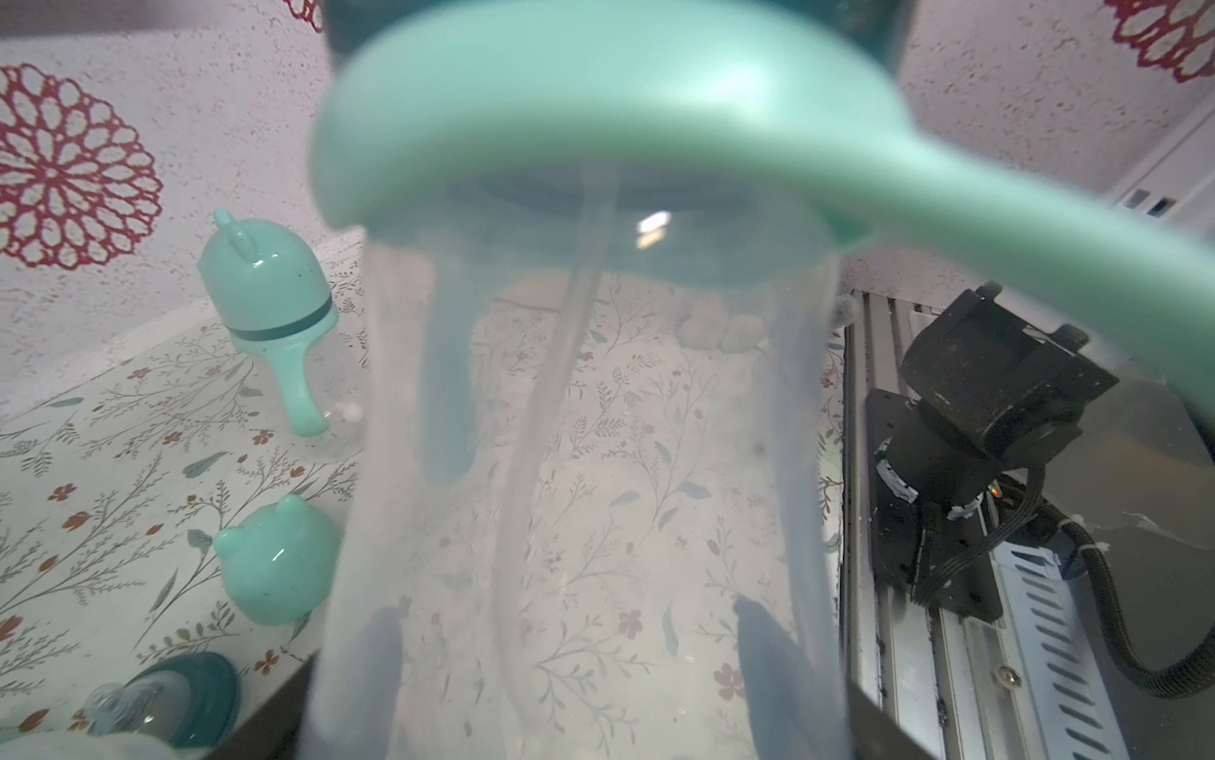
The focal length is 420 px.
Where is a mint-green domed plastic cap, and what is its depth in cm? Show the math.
Location: (263, 278)
Edge pixels: (207, 292), (310, 248)
Size in pixels = sqrt((310 - 207)^2 + (292 - 248)^2) = 112 px
Real size: about 6.9 cm
Distance from the camera = focal length * real size / size in pixels = 420 * 6.9 / 112 = 25.9 cm
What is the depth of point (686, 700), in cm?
24.5
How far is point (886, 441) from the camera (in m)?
0.362
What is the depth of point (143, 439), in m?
0.384
